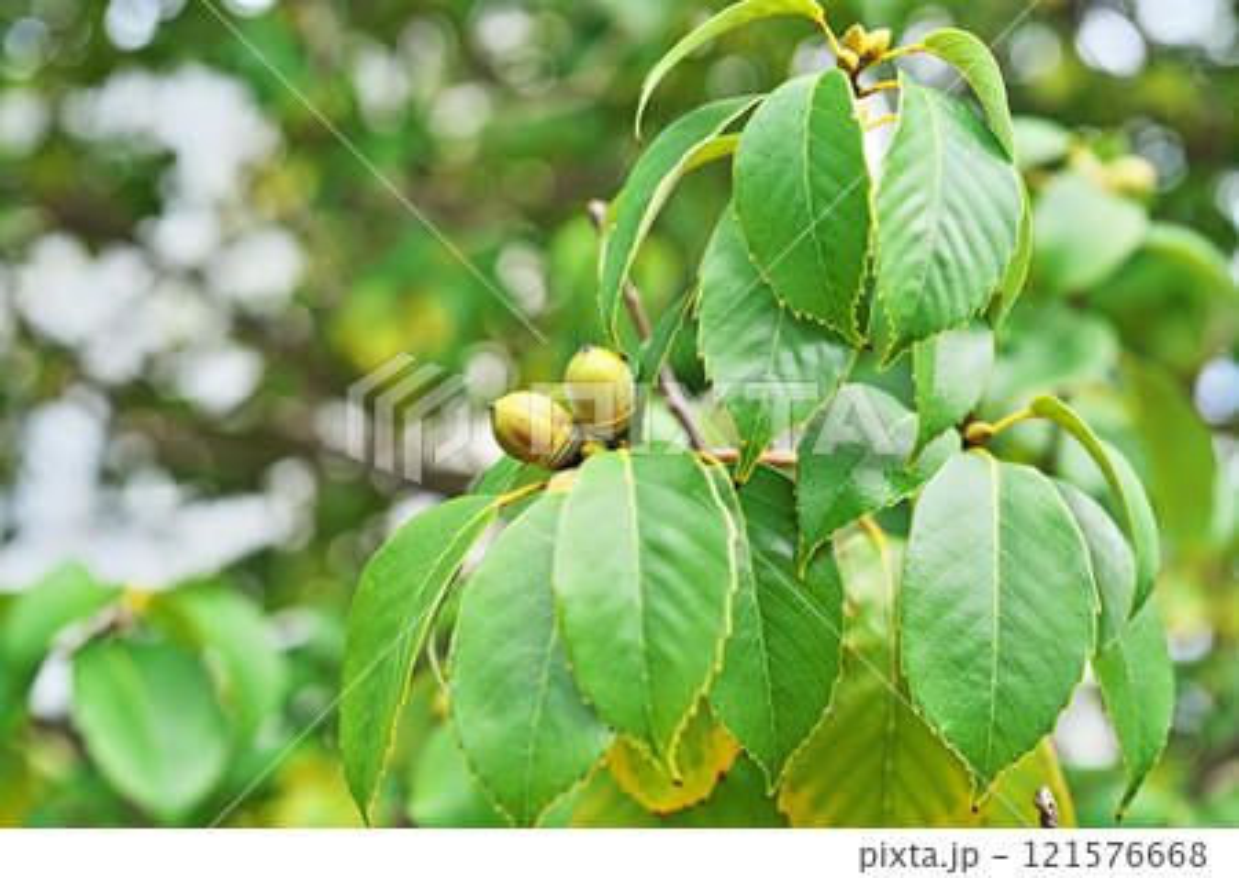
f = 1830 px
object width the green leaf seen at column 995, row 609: 39 mm.
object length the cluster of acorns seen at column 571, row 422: 32 mm.
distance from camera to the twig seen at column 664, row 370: 438 mm.
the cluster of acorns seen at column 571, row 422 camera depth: 404 mm.
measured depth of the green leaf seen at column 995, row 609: 369 mm.
